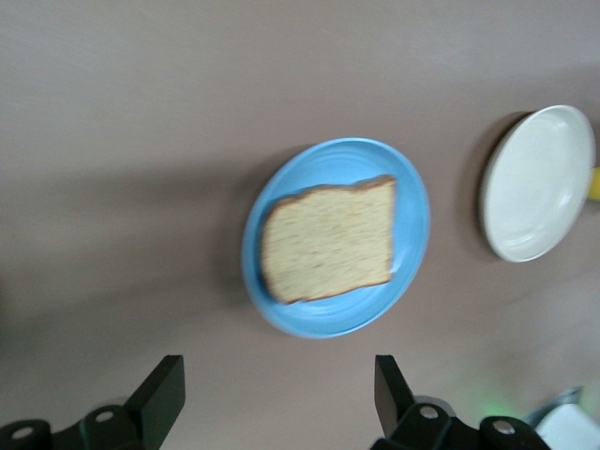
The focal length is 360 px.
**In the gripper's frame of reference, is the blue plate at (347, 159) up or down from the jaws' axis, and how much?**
Move 11.2 cm up.

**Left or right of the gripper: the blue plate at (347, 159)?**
Looks like right.

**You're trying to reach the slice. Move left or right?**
Right, as far as I can tell.

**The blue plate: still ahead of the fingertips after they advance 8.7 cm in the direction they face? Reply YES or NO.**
YES

